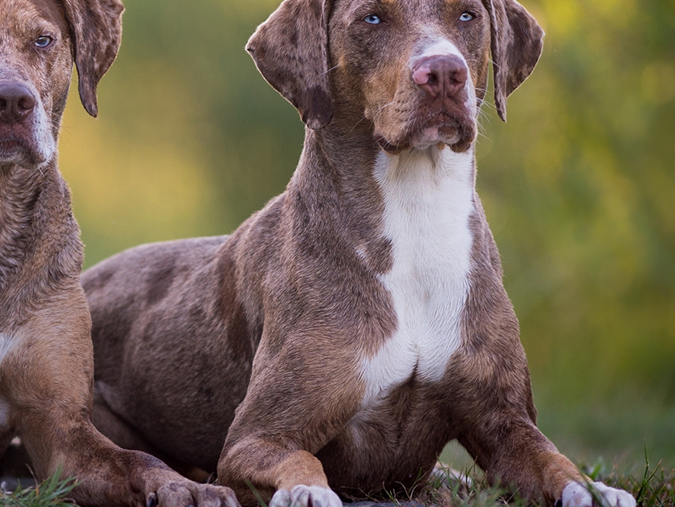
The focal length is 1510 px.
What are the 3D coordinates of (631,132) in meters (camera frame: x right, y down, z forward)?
(2.62, -1.09, 13.75)

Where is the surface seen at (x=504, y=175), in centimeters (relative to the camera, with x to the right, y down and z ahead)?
(162, -77, 1489)

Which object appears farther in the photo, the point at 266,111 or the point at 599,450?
the point at 266,111

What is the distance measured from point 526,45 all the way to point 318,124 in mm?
1032

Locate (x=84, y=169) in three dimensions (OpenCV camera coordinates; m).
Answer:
(-3.34, -1.11, 19.68)

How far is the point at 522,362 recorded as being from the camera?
20.4 feet

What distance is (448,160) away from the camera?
20.1 ft

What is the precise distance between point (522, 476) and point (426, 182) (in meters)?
1.20

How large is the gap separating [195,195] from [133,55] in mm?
1903

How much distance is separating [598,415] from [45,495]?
275 inches

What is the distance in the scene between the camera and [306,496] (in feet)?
17.7

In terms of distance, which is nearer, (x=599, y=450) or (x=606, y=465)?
(x=606, y=465)

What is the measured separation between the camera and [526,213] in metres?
14.8

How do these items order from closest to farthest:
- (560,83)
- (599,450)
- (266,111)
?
(599,450)
(560,83)
(266,111)

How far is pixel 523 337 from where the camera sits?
14580 millimetres

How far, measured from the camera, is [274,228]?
652cm

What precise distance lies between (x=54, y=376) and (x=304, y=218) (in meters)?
1.21

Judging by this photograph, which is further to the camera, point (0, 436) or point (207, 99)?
point (207, 99)

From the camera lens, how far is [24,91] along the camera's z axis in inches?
227

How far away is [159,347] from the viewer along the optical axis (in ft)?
23.0

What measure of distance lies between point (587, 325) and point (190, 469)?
7.68 metres

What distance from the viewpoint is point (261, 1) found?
16.4m

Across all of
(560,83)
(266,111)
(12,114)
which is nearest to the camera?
(12,114)
